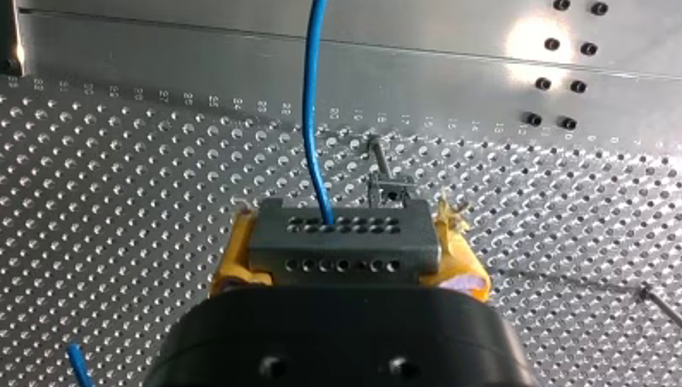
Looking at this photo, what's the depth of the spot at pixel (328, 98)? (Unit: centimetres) Looks like 42.5 cm.
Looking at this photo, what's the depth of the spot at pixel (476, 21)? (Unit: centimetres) Looks like 40.4 cm.
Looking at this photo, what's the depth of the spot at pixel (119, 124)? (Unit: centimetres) Looks like 43.2 cm.
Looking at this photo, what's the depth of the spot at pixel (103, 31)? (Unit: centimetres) Looks like 40.4 cm.
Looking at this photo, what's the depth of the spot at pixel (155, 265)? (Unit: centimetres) Looks like 48.3 cm.
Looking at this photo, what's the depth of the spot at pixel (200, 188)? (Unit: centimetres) Looks like 45.5 cm.
